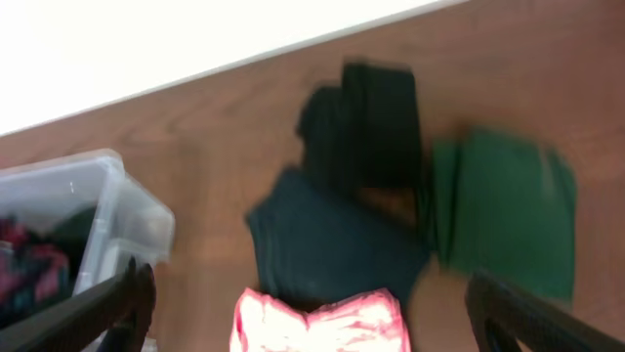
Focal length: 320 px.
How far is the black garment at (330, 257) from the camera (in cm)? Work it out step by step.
Actual size ≈ 21.0 cm
Edges: (249, 214), (407, 298)
Size in the image = √((407 − 249)² + (298 − 214)²) = 179 px
Distance from the camera = focal length × actual size / size in the image = 320 × 21.0 / 179 = 37.5 cm
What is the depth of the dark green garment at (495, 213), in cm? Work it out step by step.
Actual size ≈ 13.1 cm
Edges: (436, 213), (573, 215)
Size in the image = √((573 − 436)² + (215 − 213)²) = 137 px
Distance from the camera = focal length × actual size / size in the image = 320 × 13.1 / 137 = 30.6 cm
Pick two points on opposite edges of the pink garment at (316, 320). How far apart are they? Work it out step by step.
Actual size ≈ 17.7 cm
Edges: (233, 320), (402, 320)
Size in the image = 402 − 233 = 169 px
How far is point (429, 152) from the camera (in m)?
0.408
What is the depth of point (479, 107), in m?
0.423
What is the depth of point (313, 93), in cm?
45.5
